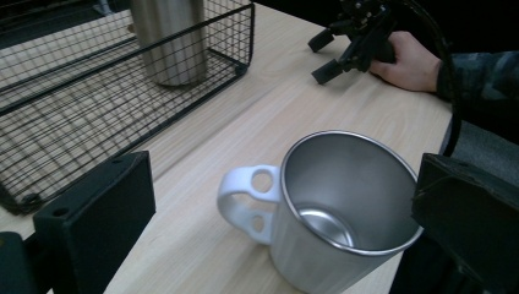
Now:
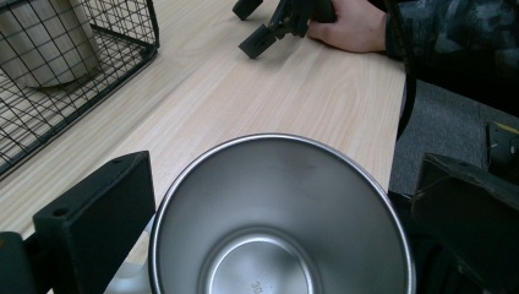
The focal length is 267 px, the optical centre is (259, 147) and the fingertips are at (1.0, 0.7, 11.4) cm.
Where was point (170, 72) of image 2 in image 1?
[256, 86]
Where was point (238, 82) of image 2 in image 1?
[307, 101]
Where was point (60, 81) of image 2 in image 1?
[183, 82]
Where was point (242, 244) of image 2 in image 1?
[304, 214]
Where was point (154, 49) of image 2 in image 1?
[246, 68]
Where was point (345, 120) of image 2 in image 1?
[392, 142]
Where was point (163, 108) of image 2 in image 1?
[250, 112]
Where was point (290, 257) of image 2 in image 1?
[337, 229]
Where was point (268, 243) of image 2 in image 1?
[322, 217]
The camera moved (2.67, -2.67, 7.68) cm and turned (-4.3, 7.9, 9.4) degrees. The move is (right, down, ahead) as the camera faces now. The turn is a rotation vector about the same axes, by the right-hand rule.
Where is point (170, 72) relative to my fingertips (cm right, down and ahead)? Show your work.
Same point in image 1: (256, 86)
Lens distortion: small
Corrected for the turn = (256, 86) rotated by (4.3, -7.9, -9.4) degrees = (207, 68)
Disparity in x = 207 - 170 = 37 px
Pixels from centre = 207 - 259 = -52 px
Depth = (focal length * move right - pixels from centre * move ahead) / disparity = (267 * 2.67 - (-52) * 7.68) / 37 = (712.89 - (-399.36)) / 37 = 1112.25 / 37 = 30.1 cm
Right of the camera = (x - centre x) * depth / focal length = (170 - 259) * 30.1 / 267 = -10.0 cm
Down from the camera = (y - centre y) * depth / focal length = (72 - 147) * 30.1 / 267 = -8.5 cm
Offset = (right, down, depth) - fingertips = (-10.0, -8.5, 30.1) - (1.0, 0.7, 11.4) = (-11.0, -9.2, 18.7) cm
Is that point where the fingertips would close? no
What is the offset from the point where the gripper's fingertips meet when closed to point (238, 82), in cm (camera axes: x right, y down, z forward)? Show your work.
Same point in image 1: (307, 101)
Lens distortion: small
Corrected for the turn = (307, 101) rotated by (4.3, -7.9, -9.4) degrees = (261, 77)
Disparity in x = 261 - 238 = 23 px
Pixels from centre = 261 - 259 = 2 px
Depth = (focal length * move right - pixels from centre * move ahead) / disparity = (267 * 2.67 - 2 * 7.68) / 23 = (712.89 - 15.36) / 23 = 697.53 / 23 = 30.3 cm
Right of the camera = (x - centre x) * depth / focal length = (238 - 259) * 30.3 / 267 = -2.4 cm
Down from the camera = (y - centre y) * depth / focal length = (82 - 147) * 30.3 / 267 = -7.4 cm
Offset = (right, down, depth) - fingertips = (-2.4, -7.4, 30.3) - (1.0, 0.7, 11.4) = (-3.4, -8.1, 18.9) cm
Is that point where the fingertips would close? no
